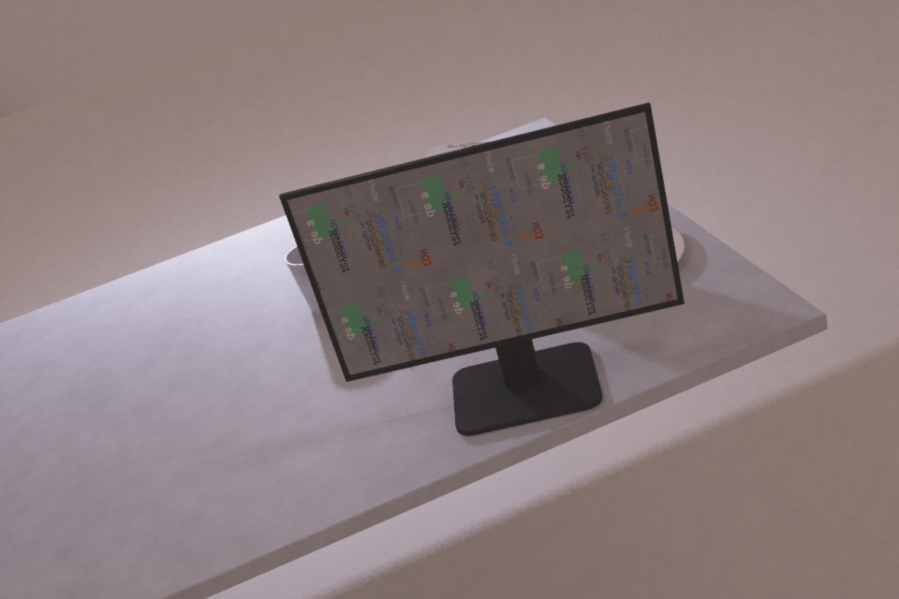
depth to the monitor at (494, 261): 1.61 meters
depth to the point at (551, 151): 1.52 meters
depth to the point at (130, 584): 1.57 meters
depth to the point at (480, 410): 1.69 meters
